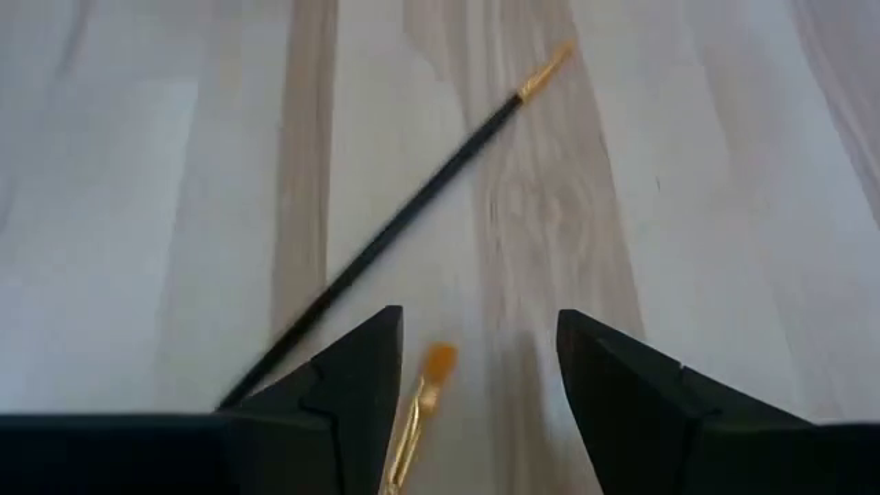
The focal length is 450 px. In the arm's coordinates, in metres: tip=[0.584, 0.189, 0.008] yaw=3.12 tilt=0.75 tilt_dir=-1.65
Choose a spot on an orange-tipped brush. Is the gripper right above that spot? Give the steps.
Orange-tipped brush: at (420, 414)
Where the gripper would land: (476, 336)
Offset right in the picture ~ -0.015 m
Offset up in the picture ~ -0.020 m
Picture right, in the arm's axes = (cos(yaw), sin(yaw)) = (cos(3.12), sin(3.12)) = (-1.000, 0.022)
Picture up, in the arm's axes = (-sin(yaw), cos(yaw)) = (-0.022, -1.000)
Move = offset right * picture right + offset up * picture up = -0.015 * (-1.000, 0.022) + (-0.020) * (-0.022, -1.000) = (0.015, 0.020) m
New position = tip + move = (0.584, 0.189) + (0.015, 0.020) = (0.599, 0.209) m
Distance to move = sqrt(0.015**2 + 0.020**2) = 0.025 m
Lined up (within 0.02 m)? 0.025 >= 0.02, so no
